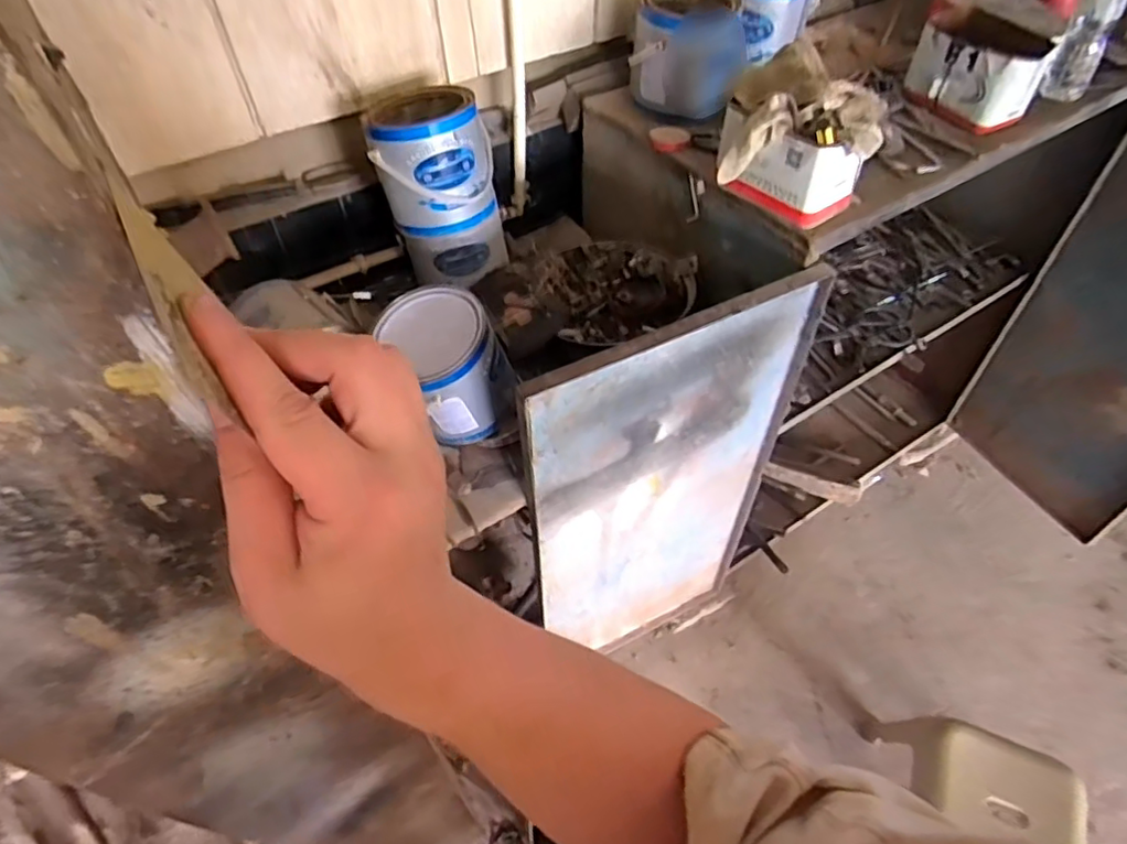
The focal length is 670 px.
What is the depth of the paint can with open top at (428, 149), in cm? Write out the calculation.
Edge pixels: (430, 86), (430, 229)
True size ≈ 20.5 cm
Apparent size = 229 - 86 = 143 px
Distance = focal length · true size / apparent size = 670 · 20.5 / 143 = 96.0 cm
